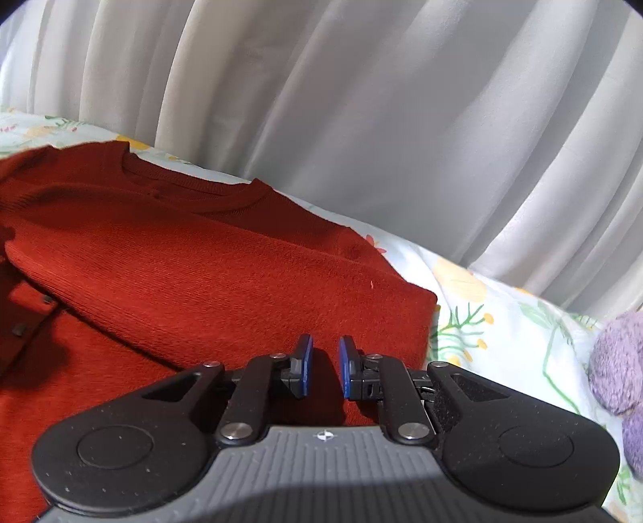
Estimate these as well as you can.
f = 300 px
Between the floral sheet at [482, 322] and the rust-red knit sweater at [200, 262], the one lying at greater depth is the floral sheet.
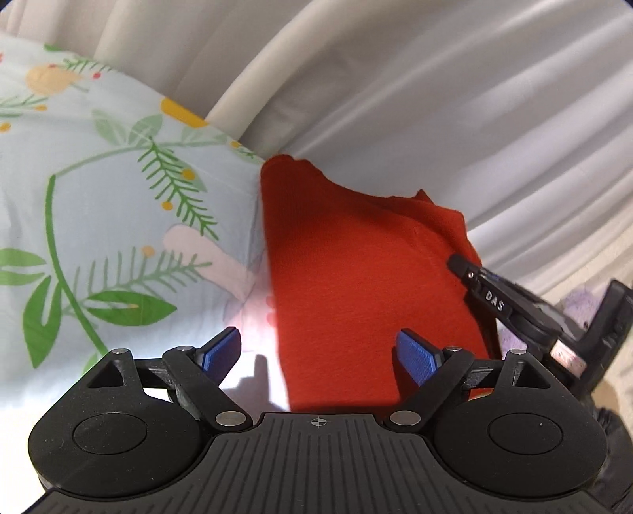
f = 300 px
Between the floral sheet at [99, 190] and the surface at [170, 371], the one lying at greater depth is the floral sheet at [99, 190].
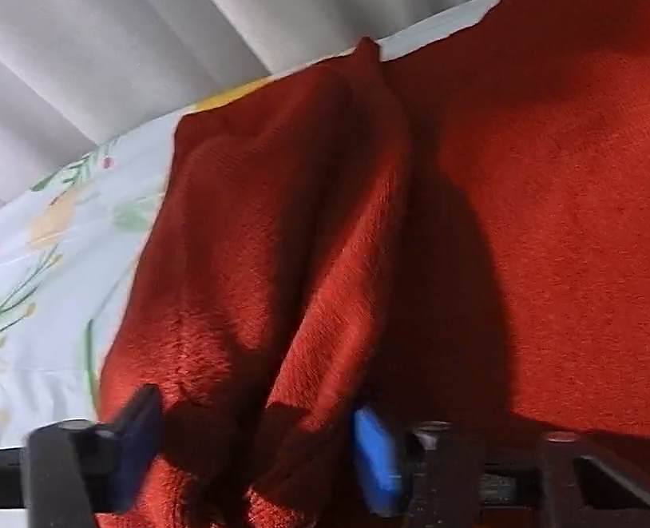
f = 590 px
Between the surface at [477, 65] and the surface at [554, 246], the one lying at greater depth is the surface at [477, 65].
